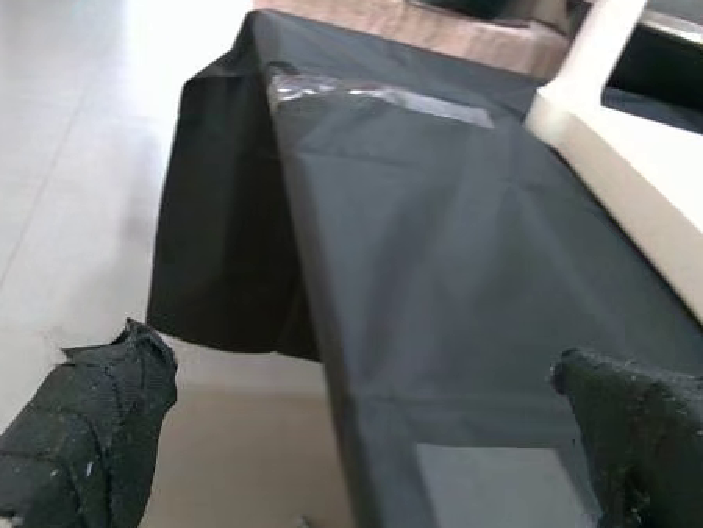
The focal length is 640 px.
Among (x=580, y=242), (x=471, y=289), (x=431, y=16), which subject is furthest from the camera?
(x=431, y=16)

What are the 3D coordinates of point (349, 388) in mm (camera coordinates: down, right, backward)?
(45, -1, -226)

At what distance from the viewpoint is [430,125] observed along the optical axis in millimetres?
479

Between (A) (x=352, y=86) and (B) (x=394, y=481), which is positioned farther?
(A) (x=352, y=86)

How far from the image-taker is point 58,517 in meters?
0.06

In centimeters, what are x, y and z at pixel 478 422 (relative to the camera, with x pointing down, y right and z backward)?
(5.7, 4.6, -22.5)

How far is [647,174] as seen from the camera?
43.3 centimetres

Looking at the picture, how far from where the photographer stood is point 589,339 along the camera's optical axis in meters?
0.29

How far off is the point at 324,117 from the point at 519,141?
6.73 inches

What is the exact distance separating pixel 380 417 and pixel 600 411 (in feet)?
0.43

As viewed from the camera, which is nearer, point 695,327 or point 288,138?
point 695,327

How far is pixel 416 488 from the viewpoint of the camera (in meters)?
0.19

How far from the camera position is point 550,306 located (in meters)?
0.31

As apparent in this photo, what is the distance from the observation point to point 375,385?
0.749 feet

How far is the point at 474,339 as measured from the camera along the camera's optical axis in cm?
26.7

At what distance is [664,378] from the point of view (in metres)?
0.08

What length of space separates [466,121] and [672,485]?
18.34 inches

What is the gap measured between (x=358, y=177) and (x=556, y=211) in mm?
135

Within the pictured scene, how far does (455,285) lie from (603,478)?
0.21 m

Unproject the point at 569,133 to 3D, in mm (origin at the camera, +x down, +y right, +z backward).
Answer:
(-106, 178, -527)

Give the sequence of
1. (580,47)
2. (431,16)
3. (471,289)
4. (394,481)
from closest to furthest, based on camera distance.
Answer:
(394,481)
(471,289)
(580,47)
(431,16)

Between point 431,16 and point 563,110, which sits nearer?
point 563,110

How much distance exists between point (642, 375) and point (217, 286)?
2.727 ft
